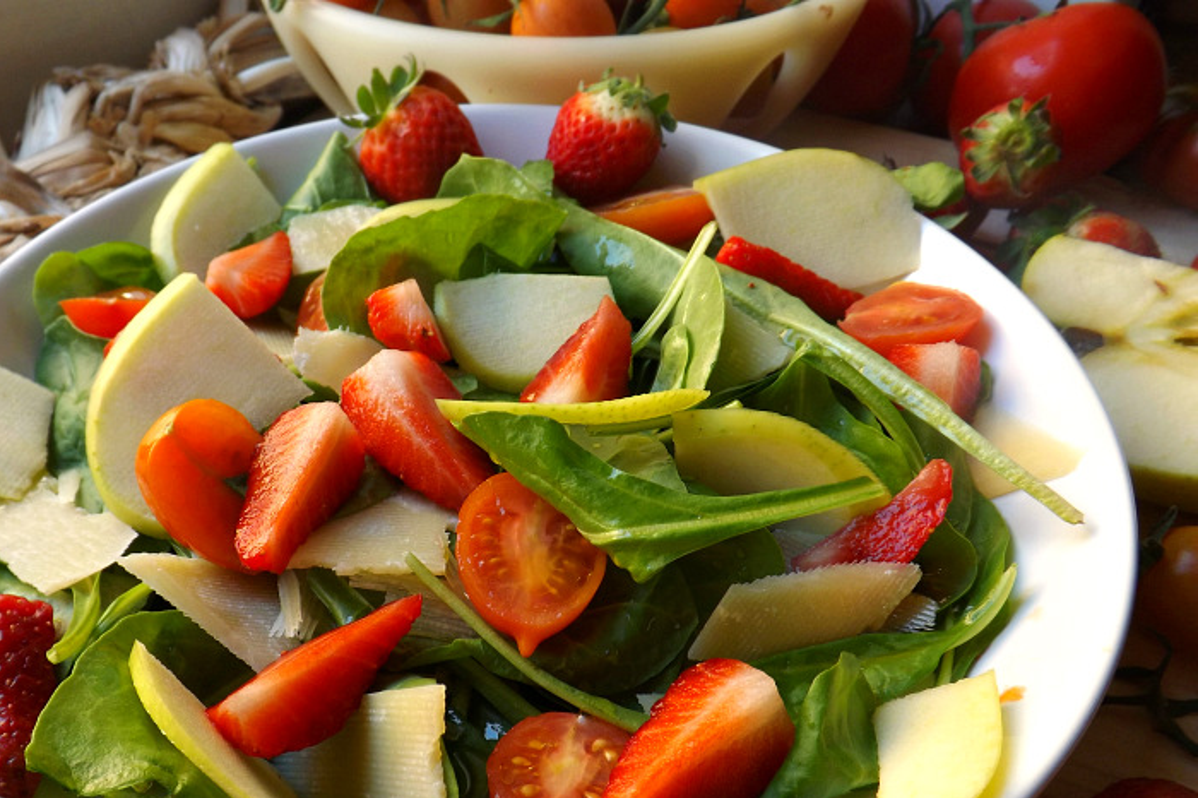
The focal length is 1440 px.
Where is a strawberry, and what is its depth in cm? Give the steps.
Pixel: (312, 684)
Opposite edges: (231, 744), (421, 607)
Apparent size = √((421 - 231)² + (744 - 607)²) = 234 px
Real size ≈ 4.2 cm
Depth = focal length × real size / apparent size = 1440 × 4.2 / 234 = 25.8 cm
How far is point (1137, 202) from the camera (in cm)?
43.2
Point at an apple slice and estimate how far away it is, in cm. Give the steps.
Pixel: (175, 375)
Opposite edges: (93, 478), (240, 321)
Apparent size = √((240 - 93)² + (478 - 321)²) = 215 px
Real size ≈ 4.5 cm
Depth = focal length × real size / apparent size = 1440 × 4.5 / 215 = 30.1 cm
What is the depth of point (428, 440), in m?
0.282
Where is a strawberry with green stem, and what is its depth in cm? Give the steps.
Pixel: (409, 134)
Opposite edges: (391, 72), (425, 197)
Apparent size = √((425 - 391)² + (197 - 72)²) = 130 px
Real size ≈ 3.2 cm
Depth = focal length × real size / apparent size = 1440 × 3.2 / 130 = 35.4 cm
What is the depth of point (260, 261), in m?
0.336
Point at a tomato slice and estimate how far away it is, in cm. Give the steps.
Pixel: (524, 562)
Opposite edges: (480, 485), (562, 627)
Apparent size = √((562 - 480)² + (627 - 485)²) = 164 px
Real size ≈ 3.1 cm
Depth = focal length × real size / apparent size = 1440 × 3.1 / 164 = 27.2 cm
